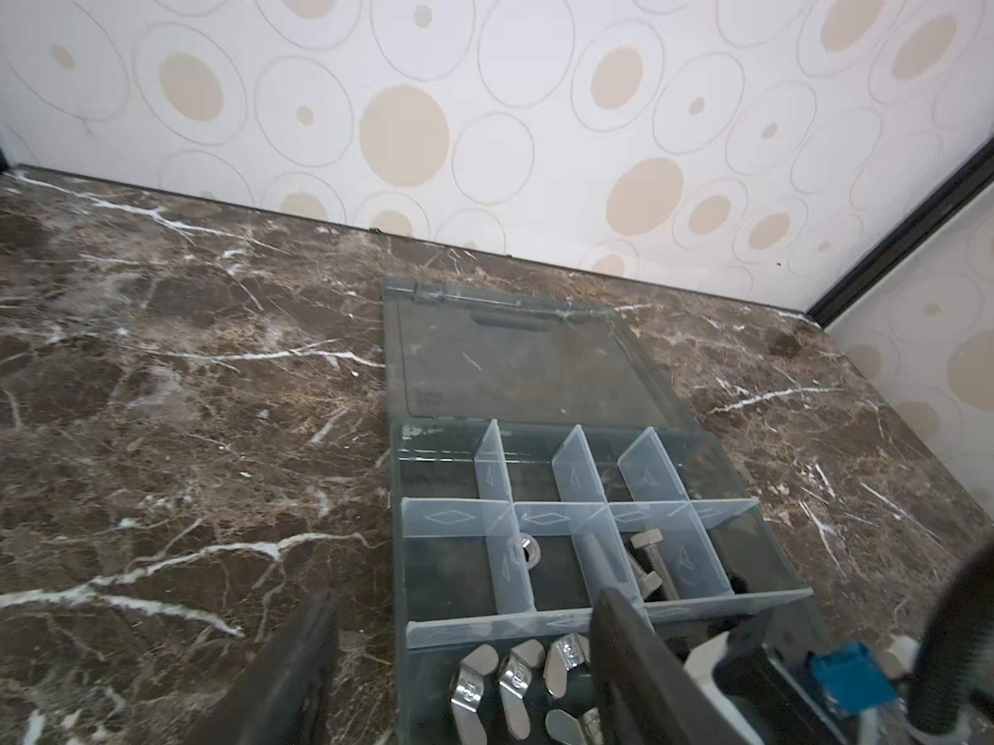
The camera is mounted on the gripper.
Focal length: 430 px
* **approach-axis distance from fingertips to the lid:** 35.4 cm
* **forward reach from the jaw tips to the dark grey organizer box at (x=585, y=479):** 19.6 cm
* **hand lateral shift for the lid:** right: 6.5 cm
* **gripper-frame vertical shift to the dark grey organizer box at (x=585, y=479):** down: 12.6 cm
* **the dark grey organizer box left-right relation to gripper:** right
